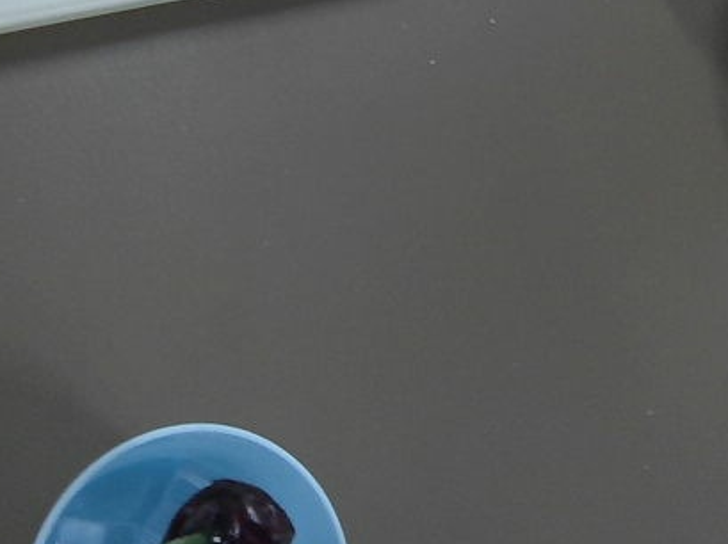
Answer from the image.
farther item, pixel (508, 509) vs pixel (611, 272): pixel (611, 272)
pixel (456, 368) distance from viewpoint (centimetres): 32.6
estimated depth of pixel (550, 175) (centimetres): 37.0
